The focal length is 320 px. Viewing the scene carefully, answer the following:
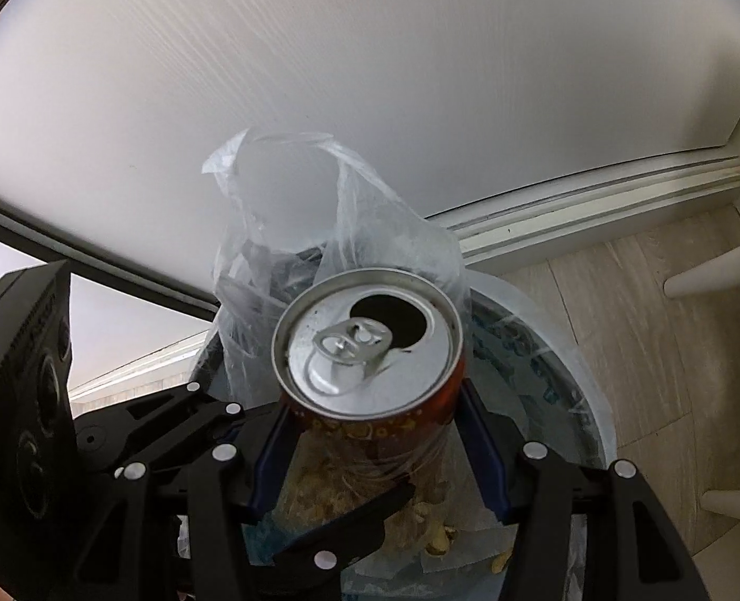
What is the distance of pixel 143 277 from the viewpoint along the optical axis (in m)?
0.352

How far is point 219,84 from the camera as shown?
163 millimetres

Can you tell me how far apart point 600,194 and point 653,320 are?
0.195 m

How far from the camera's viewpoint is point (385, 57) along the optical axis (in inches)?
6.72

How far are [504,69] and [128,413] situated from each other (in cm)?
32.2

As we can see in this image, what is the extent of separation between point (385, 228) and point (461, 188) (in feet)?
0.769

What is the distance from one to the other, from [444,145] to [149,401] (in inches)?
11.38

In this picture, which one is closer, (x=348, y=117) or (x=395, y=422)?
(x=395, y=422)

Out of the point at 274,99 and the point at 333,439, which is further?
the point at 274,99

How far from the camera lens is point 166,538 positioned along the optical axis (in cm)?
5.3

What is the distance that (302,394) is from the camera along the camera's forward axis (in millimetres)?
85

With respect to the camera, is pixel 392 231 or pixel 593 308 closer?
pixel 392 231

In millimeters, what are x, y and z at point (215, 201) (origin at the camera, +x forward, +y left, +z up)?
(272, 148, 95)

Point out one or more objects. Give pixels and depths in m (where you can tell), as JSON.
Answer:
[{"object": "round pale-blue bin", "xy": [600, 411]}, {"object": "opened red aluminium drink can", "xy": [368, 356], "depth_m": 0.089}]

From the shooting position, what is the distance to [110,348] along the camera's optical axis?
0.511m

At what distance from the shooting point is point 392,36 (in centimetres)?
15.6

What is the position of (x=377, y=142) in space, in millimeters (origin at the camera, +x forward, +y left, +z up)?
(246, -6, 132)

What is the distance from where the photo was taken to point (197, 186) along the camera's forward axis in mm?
245
